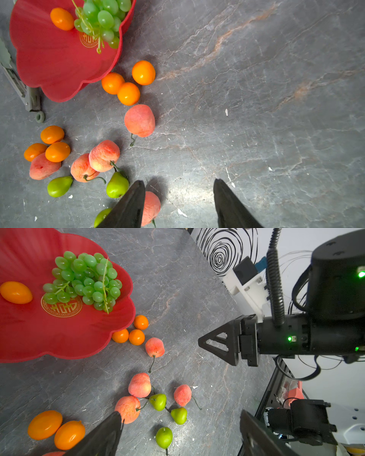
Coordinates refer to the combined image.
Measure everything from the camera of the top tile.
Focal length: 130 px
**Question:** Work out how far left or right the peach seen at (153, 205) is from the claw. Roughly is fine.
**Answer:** 3 cm to the left.

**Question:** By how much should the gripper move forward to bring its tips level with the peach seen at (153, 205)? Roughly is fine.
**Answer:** 4 cm.

